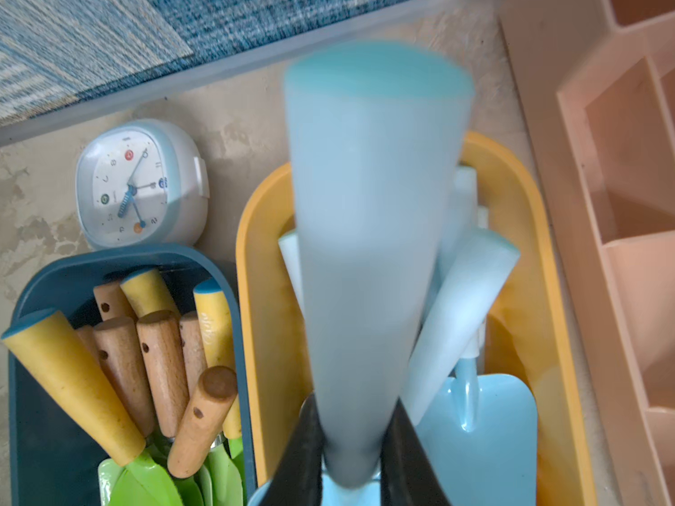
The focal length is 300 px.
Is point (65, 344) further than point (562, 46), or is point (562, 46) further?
point (65, 344)

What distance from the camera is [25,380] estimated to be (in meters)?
0.220

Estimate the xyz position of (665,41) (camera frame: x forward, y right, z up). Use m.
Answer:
(0.129, 0.150, 0.090)

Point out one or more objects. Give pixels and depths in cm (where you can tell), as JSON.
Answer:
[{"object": "pale blue shovel", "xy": [372, 212]}, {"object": "small clock", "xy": [142, 184], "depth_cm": 23.9}, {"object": "yellow box", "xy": [526, 239], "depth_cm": 15.2}]

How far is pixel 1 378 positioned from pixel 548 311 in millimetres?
463

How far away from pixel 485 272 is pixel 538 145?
11.2 cm

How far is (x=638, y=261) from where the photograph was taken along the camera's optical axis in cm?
16.3

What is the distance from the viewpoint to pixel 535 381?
0.168m

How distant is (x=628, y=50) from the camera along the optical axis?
0.131 meters

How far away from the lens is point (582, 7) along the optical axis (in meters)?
0.129

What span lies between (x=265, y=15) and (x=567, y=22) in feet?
0.722

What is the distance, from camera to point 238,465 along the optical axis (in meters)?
0.221

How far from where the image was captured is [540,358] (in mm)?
158

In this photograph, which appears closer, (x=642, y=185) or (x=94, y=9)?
(x=642, y=185)

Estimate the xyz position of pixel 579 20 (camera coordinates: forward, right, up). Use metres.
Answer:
(0.132, 0.112, 0.100)

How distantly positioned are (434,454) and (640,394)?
109mm

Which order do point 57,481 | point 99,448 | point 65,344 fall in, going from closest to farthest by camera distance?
point 65,344 → point 57,481 → point 99,448

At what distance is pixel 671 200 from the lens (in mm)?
137
